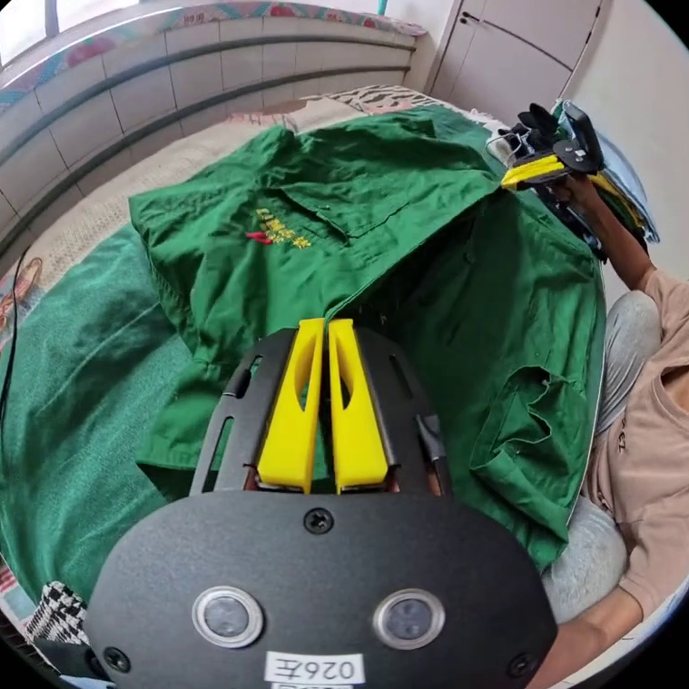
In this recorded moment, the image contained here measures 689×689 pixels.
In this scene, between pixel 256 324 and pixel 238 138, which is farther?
pixel 238 138

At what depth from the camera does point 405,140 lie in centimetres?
45.6

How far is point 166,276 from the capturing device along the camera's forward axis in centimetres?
23.9

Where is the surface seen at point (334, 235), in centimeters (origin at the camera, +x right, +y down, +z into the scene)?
(-1.2, -14.6, 32.2)

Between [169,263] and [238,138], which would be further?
[238,138]

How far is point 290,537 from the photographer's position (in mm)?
45

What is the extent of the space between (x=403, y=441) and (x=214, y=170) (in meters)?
0.470

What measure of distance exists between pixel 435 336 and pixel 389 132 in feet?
1.640

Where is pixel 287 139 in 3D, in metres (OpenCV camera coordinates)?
(-0.095, -0.353, 0.345)

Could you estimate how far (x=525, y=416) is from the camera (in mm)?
257

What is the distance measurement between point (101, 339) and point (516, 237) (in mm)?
679

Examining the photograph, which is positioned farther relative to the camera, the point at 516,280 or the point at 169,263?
the point at 516,280

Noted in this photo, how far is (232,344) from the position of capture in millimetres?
222

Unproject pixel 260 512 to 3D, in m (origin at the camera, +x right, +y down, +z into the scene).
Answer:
(-0.018, 0.038, 0.049)

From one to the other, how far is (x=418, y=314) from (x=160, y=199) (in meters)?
0.396

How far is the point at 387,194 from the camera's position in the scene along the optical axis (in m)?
0.386

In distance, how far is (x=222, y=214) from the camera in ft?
0.914

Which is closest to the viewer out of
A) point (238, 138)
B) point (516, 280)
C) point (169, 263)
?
point (169, 263)

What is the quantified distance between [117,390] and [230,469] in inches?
11.76

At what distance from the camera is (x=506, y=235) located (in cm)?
38.1

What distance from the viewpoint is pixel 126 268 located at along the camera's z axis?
273mm

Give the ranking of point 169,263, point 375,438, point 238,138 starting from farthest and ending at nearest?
point 238,138, point 169,263, point 375,438

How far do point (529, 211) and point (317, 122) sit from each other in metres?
0.607
